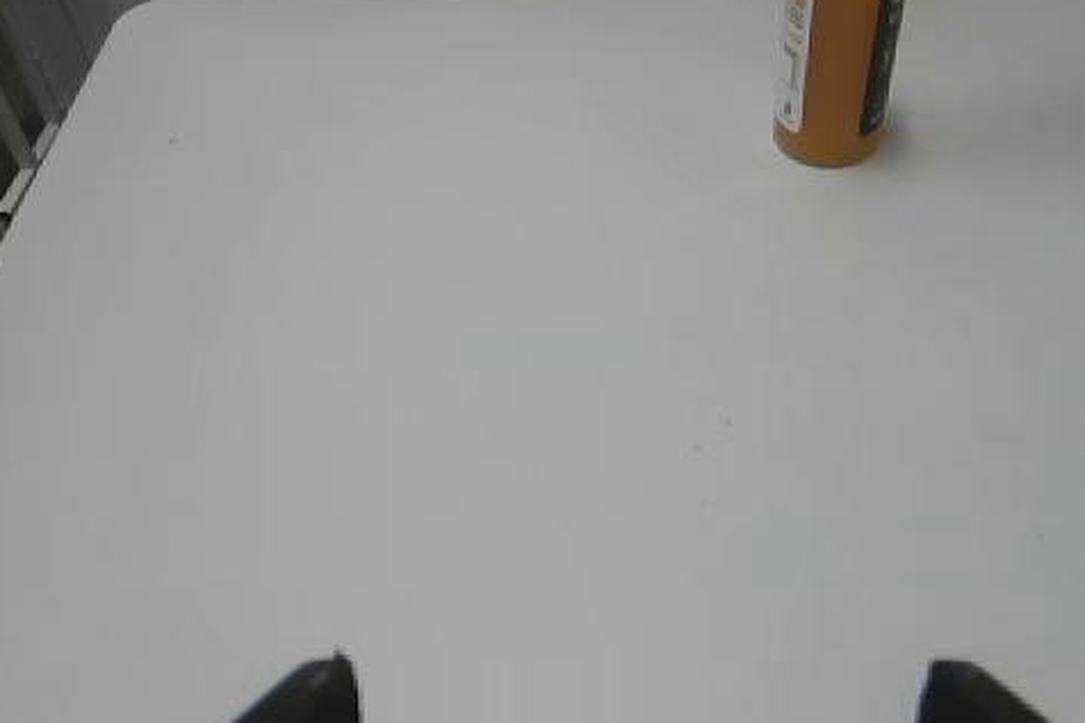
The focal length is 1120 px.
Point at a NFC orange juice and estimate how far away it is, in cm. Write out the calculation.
Location: (844, 44)
Opposite edges: (782, 45), (893, 51)
Span in pixels = √((893 - 782)² + (51 - 45)²) = 111 px
Physical span ≈ 4.8 cm
Distance from the camera = focal length · physical span / span in pixels = 1120 · 4.8 / 111 = 48.4 cm
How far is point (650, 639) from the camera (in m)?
0.364
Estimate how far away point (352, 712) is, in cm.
11.5
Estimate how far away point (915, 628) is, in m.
0.364
